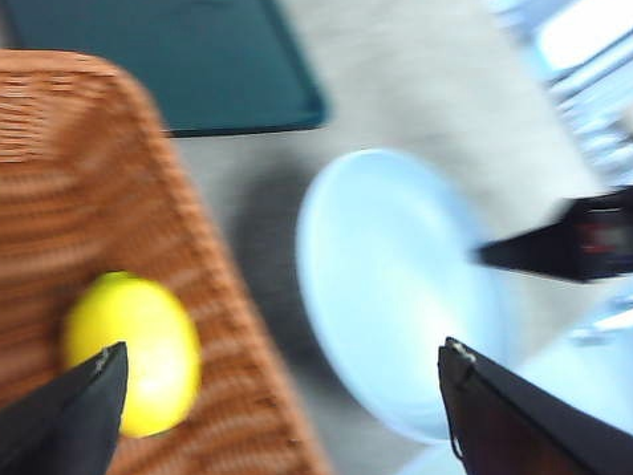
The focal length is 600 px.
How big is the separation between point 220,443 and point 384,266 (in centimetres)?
22.1

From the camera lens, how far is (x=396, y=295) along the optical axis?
494 mm

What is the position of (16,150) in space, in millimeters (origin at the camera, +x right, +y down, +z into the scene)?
(-166, -48, 327)

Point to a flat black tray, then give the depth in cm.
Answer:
(150, 39), 44.9 cm

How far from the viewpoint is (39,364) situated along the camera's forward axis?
29.1 centimetres

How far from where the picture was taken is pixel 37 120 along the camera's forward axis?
12.82 inches

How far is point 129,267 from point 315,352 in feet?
0.499

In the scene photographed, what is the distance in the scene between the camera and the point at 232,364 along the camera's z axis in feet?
1.051

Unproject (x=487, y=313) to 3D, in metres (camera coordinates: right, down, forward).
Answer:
(0.140, 0.063, 0.502)

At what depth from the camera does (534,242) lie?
1.532 feet

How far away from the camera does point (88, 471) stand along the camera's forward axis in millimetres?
107

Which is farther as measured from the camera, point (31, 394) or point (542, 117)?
point (542, 117)

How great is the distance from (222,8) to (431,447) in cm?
40.1

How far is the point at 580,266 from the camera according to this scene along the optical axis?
1.425 ft

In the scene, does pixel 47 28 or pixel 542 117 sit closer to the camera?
pixel 47 28

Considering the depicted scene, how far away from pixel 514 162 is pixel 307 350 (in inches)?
19.08

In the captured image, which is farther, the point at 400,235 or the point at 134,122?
the point at 400,235

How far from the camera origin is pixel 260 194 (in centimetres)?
46.1
